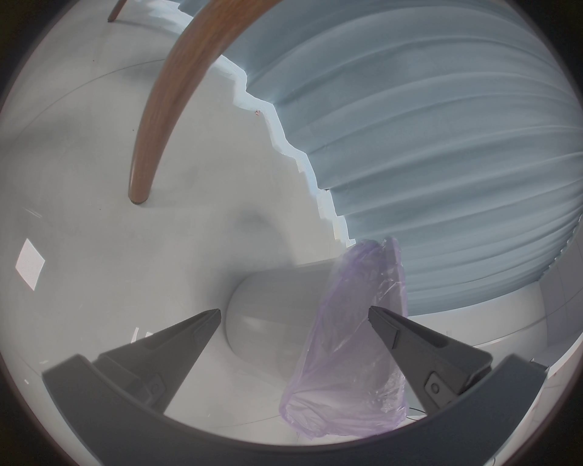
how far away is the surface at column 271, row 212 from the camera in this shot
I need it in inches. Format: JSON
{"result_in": 15.1}

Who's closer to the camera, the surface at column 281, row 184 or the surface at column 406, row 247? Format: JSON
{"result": "surface at column 281, row 184"}

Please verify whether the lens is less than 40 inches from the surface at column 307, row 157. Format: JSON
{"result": true}

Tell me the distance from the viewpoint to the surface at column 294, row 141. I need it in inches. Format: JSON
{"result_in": 19.3}

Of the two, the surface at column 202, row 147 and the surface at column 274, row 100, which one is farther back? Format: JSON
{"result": "surface at column 274, row 100"}

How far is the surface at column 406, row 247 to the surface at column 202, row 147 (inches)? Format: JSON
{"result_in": 40.5}

